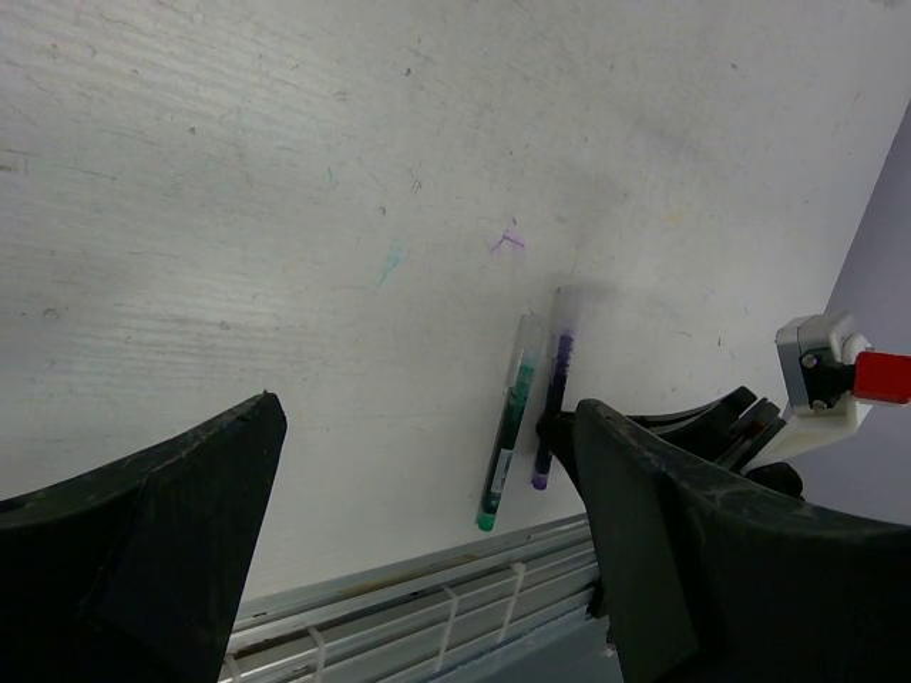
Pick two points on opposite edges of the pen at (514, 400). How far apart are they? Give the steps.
Physical size ≈ 13.9 cm
Edges: (483, 529), (535, 315)
Size in pixels = √((535 - 483)² + (529 - 315)²) = 220 px
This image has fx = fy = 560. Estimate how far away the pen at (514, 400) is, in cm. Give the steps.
Distance = focal length × physical size / size in pixels = 560 × 13.9 / 220 = 35.4 cm
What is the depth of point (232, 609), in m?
0.119
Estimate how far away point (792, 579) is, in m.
0.055
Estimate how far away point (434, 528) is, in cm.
33.1
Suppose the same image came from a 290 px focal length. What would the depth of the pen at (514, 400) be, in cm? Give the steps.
Distance = focal length × physical size / size in pixels = 290 × 13.9 / 220 = 18.3 cm
